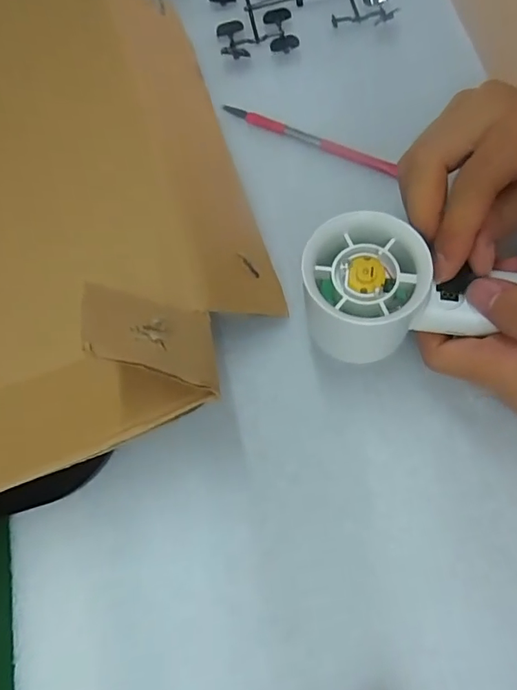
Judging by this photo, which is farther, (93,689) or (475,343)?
(93,689)

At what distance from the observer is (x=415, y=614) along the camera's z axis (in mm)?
223

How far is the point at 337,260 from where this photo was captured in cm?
22.0

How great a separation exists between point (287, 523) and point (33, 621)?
0.13 meters

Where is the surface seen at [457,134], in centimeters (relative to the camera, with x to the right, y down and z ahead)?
(8.5, -8.9, 19.8)

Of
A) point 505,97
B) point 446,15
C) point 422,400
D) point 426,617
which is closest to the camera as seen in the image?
point 505,97

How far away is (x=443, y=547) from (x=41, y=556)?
19.4 cm

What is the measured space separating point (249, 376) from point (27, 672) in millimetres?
167

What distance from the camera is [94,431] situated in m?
0.21

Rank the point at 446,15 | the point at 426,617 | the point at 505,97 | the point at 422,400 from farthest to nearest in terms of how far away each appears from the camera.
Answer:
the point at 446,15 → the point at 422,400 → the point at 426,617 → the point at 505,97

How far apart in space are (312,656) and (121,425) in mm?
135

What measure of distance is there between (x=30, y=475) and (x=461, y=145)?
0.22m

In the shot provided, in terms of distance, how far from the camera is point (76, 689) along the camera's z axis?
24.3 centimetres

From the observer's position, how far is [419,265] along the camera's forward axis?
211 millimetres

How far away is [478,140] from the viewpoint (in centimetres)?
19.6

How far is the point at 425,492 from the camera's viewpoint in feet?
0.78

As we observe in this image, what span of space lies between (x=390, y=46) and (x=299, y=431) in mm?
268

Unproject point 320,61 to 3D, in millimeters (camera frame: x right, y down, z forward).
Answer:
(44, -195, 332)

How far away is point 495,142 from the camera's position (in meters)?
0.19

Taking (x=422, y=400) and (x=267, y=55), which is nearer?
(x=422, y=400)

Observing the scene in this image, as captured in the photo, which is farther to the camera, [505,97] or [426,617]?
[426,617]

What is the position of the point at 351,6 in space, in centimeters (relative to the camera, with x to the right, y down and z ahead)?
(6.7, -24.1, 34.0)

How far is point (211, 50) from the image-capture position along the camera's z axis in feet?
1.15
